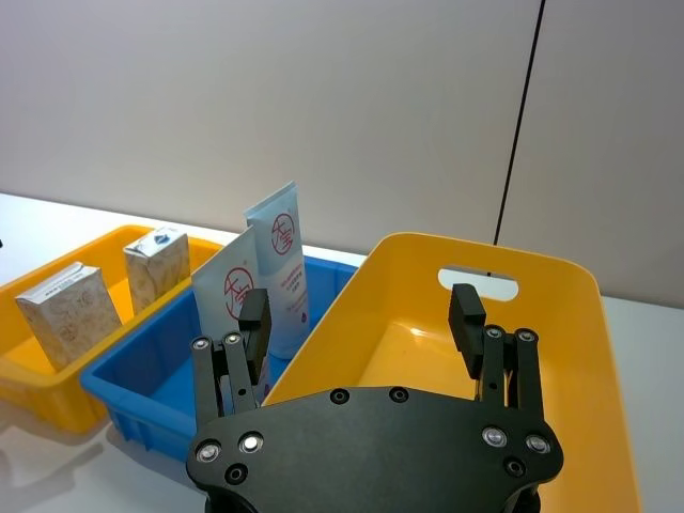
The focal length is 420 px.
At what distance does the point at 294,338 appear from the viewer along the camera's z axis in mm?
421

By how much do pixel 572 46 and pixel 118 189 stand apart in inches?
27.20

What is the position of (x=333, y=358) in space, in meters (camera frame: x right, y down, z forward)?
(-0.008, 0.080, 0.323)

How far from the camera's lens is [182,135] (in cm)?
61.3

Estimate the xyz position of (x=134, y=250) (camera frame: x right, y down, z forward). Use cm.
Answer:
(-21.5, -0.4, 42.7)

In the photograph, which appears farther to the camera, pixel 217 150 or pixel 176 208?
pixel 176 208

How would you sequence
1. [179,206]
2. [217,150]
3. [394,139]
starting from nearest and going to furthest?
[394,139], [217,150], [179,206]

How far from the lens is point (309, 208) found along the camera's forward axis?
1.993 feet

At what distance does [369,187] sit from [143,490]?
15.89 inches

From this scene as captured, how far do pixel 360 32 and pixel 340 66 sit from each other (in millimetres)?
44

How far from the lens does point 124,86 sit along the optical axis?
0.60m

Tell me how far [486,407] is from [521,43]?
407mm

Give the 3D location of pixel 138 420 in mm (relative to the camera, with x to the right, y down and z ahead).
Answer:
(-150, 121, 303)

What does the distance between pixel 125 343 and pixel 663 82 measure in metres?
0.54

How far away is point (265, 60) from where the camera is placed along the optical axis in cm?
50.8

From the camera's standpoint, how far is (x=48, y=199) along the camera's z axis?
784 millimetres

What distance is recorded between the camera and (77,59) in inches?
23.73

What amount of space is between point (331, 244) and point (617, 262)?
14.46 inches

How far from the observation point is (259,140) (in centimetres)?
57.3

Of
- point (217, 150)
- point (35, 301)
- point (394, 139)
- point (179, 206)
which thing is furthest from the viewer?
point (179, 206)

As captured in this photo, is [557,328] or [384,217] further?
[384,217]

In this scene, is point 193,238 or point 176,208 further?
point 176,208

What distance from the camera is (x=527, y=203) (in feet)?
1.61
